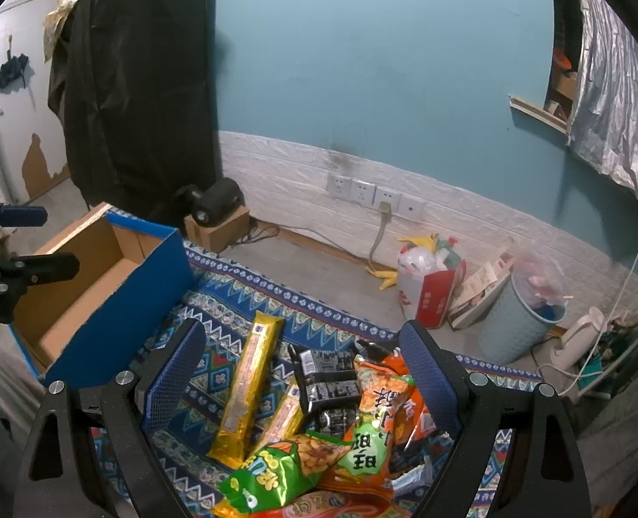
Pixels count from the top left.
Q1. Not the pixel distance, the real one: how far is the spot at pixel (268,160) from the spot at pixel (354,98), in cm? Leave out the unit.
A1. 41.1

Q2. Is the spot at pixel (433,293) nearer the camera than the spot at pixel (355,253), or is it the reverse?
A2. spot at pixel (433,293)

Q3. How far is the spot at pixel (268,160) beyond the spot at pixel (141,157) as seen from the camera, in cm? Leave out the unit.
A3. 25.7

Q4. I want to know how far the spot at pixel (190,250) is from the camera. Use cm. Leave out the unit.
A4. 48.8

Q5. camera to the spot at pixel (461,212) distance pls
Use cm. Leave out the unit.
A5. 75.3

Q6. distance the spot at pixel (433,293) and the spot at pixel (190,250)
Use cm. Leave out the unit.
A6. 62.8

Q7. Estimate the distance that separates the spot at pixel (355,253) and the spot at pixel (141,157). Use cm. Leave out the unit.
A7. 85.8

